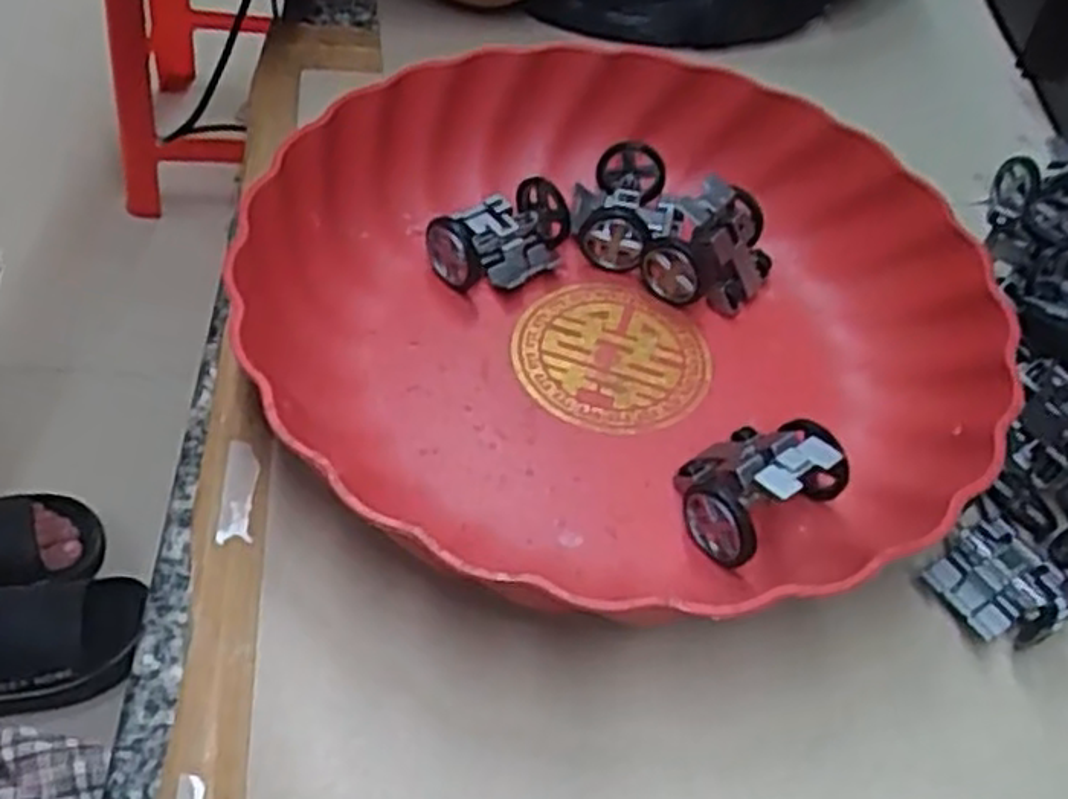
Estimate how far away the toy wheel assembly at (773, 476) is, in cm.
31.6
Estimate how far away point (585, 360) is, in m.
0.32
